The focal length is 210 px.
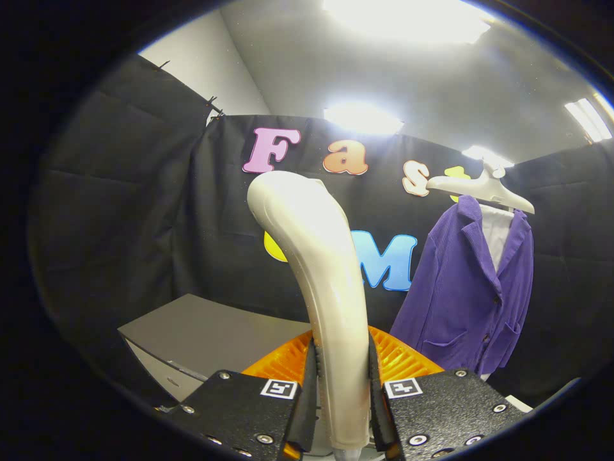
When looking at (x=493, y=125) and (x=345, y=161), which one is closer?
(x=345, y=161)

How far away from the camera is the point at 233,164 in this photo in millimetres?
859

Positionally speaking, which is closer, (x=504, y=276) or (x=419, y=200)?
(x=504, y=276)

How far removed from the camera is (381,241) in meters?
0.815

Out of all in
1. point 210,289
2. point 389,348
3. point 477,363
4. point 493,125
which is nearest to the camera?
point 389,348

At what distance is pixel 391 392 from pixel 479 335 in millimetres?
273

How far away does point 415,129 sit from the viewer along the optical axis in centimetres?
215.3

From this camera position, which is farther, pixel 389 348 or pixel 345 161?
pixel 345 161

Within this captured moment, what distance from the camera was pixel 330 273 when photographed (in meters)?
0.110

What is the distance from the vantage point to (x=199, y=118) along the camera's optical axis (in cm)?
84.3

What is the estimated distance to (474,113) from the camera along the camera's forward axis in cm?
136.3

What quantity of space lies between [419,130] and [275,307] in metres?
2.766

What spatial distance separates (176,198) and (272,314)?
0.713 meters

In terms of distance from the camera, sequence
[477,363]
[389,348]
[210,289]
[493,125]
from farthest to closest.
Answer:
[493,125], [210,289], [477,363], [389,348]

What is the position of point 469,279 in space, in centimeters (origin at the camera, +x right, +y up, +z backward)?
(21.8, -7.6, -21.6)

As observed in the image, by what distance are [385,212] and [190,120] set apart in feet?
3.694

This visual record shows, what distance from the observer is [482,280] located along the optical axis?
206 mm

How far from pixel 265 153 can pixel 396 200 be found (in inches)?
24.70

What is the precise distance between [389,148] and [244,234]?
0.791 metres

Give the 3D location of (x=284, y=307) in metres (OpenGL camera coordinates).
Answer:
(-0.100, -0.359, -0.807)

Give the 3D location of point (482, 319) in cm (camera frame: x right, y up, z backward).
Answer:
(24.3, -14.6, -19.3)

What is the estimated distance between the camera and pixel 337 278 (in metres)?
0.109

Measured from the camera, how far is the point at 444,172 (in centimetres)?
86.2
